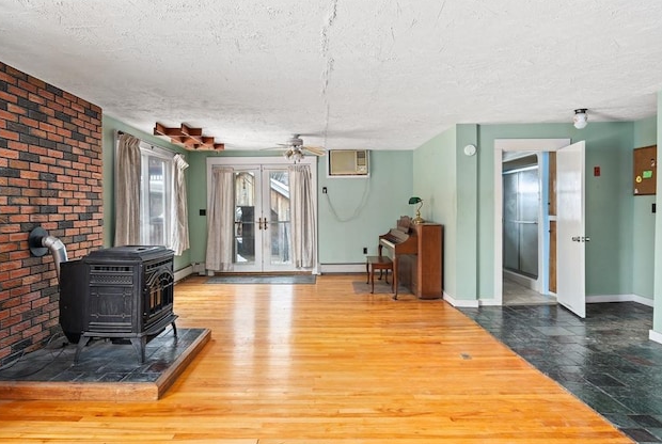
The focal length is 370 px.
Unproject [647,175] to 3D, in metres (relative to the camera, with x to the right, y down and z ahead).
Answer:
(3.67, -0.54, 4.30)

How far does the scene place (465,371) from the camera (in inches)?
106

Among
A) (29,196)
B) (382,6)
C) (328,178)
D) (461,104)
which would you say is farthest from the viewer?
(328,178)

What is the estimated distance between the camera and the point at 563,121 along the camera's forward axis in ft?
14.2

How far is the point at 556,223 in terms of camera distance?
15.0 ft

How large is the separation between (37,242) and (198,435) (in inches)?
80.8

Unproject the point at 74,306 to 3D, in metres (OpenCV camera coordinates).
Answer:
(-1.83, 0.61, 2.61)

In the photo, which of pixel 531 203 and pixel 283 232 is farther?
pixel 283 232

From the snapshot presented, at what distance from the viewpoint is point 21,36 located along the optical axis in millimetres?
2184

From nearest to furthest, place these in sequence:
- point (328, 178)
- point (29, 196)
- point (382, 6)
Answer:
point (382, 6) < point (29, 196) < point (328, 178)

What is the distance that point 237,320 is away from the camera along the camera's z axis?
13.0ft

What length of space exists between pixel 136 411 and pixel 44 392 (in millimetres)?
658

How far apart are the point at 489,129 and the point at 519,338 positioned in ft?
8.08

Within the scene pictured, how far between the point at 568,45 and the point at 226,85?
2486 mm

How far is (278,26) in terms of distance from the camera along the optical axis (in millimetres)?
2071

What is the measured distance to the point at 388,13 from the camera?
76.4 inches

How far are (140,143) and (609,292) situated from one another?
627cm

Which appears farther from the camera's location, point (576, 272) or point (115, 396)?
point (576, 272)

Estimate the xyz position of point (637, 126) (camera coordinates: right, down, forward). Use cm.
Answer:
(370, -115, 447)

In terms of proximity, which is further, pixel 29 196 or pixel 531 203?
pixel 531 203

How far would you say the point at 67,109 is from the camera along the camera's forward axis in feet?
10.6

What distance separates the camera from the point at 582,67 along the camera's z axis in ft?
8.90

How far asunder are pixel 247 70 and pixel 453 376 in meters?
2.69
